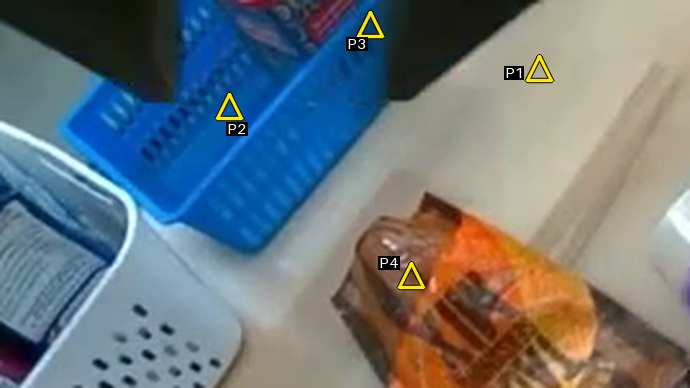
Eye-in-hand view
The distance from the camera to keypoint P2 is 16.7 inches.
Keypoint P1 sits 13.8 inches from the camera.
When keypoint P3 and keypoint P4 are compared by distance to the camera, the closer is keypoint P4.
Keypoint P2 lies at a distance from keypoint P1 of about 6.2 inches.
